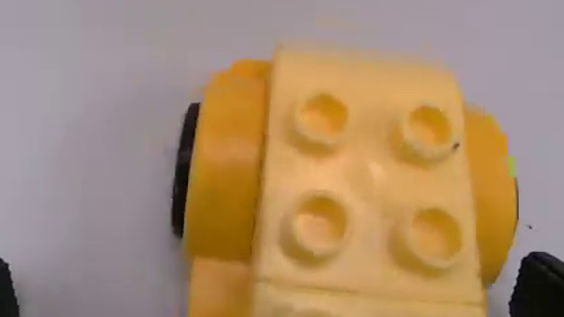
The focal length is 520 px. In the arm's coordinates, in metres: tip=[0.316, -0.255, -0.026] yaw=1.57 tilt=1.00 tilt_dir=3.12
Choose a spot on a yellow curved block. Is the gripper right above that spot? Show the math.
Yellow curved block: at (223, 185)
Where the gripper would land: (266, 285)
Offset right in the image ≈ -0.007 m
Offset up in the image ≈ 0.012 m
Image right, in the arm's axes = (cos(yaw), sin(yaw)) = (cos(1.57), sin(1.57)) = (0.001, 1.000)
Image up, in the arm's axes = (-sin(yaw), cos(yaw)) = (-1.000, 0.001)
Move = offset right × image right + offset up × image up = -0.007 × (0.001, 1.000) + 0.012 × (-1.000, 0.001) = (-0.012, -0.007) m
New position = tip + move = (0.316, -0.255) + (-0.012, -0.007) = (0.304, -0.262) m
Distance to move = √((-0.012)² + (-0.007)²) = 0.014 m
Lined up (within 0.02 m)? 0.014 < 0.02, so yes
